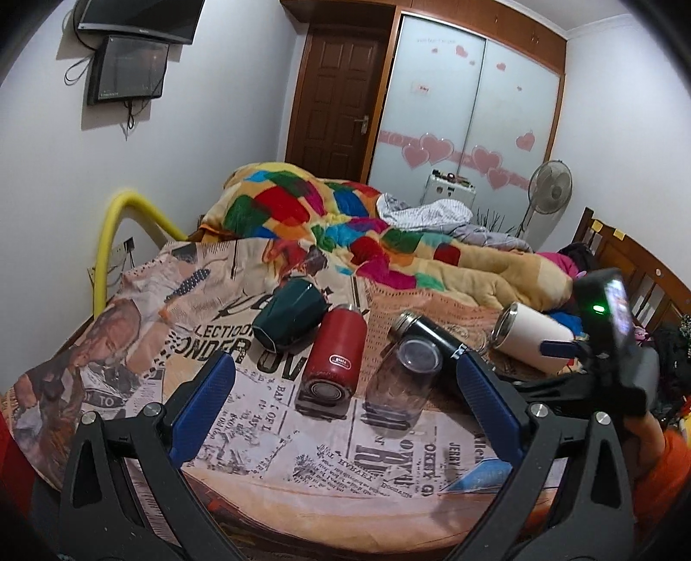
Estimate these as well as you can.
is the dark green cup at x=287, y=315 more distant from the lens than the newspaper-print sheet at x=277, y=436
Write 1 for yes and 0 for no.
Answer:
1
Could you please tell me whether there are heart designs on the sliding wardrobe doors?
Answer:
Yes, there are pink hearts on the wardrobe doors.
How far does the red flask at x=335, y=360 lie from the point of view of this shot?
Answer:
~10.2 inches
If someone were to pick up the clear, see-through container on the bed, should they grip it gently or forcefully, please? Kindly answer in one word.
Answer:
Gently
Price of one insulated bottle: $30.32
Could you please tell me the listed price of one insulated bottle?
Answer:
The listed price of one insulated bottle is $30.32.
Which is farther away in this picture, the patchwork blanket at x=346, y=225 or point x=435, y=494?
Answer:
the patchwork blanket at x=346, y=225
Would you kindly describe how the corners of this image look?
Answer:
Darkened and rounded off
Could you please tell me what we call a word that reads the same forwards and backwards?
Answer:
A palindrome
